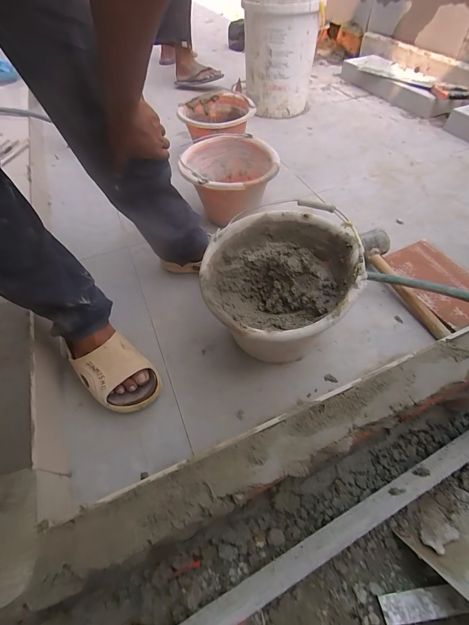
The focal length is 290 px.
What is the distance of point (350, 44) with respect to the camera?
153.6 centimetres

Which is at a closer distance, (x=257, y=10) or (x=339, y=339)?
(x=339, y=339)

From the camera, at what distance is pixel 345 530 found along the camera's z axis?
0.432 metres

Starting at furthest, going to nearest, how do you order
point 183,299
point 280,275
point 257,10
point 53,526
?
point 257,10 → point 183,299 → point 280,275 → point 53,526

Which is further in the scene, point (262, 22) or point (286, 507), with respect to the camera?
point (262, 22)

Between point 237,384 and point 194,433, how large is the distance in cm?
11.6

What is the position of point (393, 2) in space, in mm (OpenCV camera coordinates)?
(715, -1391, 1283)

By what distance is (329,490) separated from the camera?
494mm

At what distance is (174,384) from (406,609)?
1.601 ft

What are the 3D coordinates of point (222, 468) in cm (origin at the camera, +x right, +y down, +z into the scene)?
(-1.7, 21.6, 40.2)

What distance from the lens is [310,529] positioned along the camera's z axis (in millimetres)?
474

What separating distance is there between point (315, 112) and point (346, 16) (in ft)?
2.673

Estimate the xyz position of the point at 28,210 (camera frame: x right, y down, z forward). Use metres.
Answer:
(-0.311, -0.154, 0.440)

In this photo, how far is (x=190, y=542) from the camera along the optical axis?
45.7 centimetres

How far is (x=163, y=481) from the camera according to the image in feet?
1.283

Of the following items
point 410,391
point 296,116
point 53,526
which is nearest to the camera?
point 53,526

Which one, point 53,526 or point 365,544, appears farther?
point 365,544

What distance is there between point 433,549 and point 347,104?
155.3 centimetres

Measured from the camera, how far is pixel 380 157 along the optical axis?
1022 mm

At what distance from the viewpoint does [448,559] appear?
41.7 centimetres

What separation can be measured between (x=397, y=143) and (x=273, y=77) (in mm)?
536

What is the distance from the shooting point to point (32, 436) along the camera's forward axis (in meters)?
0.429

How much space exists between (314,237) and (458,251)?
0.468 metres
